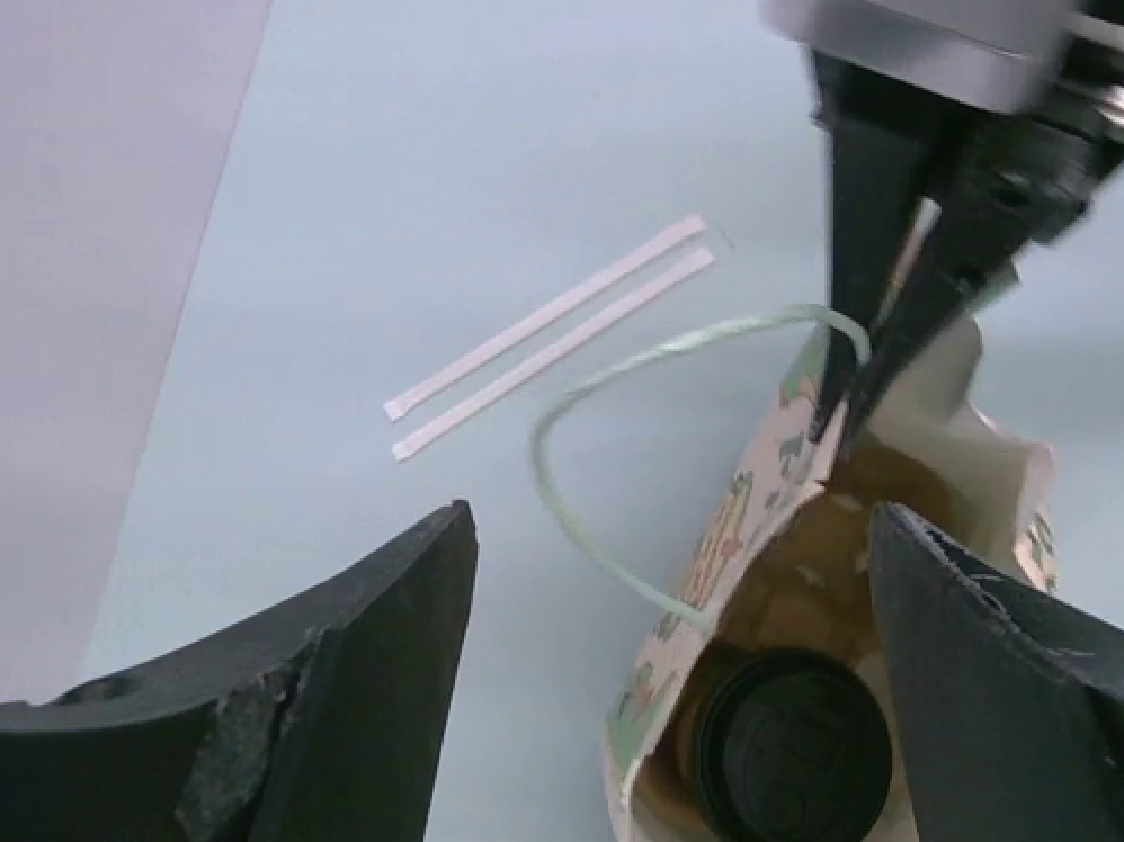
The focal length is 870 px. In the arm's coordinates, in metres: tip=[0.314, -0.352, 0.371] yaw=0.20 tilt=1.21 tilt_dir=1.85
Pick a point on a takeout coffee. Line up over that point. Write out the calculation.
Takeout coffee: at (789, 755)
Spot straight below the gripper: (807, 642)
Error right in the picture: about -0.003 m
Error up in the picture: about -0.050 m
Picture right, in the arm's axes = (cos(yaw), sin(yaw)) = (cos(0.20), sin(0.20)) = (0.980, 0.199)
Picture up, in the arm's axes = (-sin(yaw), cos(yaw)) = (-0.199, 0.980)
Move = error right * picture right + error up * picture up = -0.003 * (0.980, 0.199) + (-0.050) * (-0.199, 0.980) = (0.007, -0.050) m
New position = tip + move = (0.314, -0.352) + (0.007, -0.050) = (0.321, -0.402) m
Distance to move = sqrt(0.007^2 + (-0.050)^2) = 0.050 m
Lined up to begin with (within 0.02 m)? 0.050 >= 0.02, so no
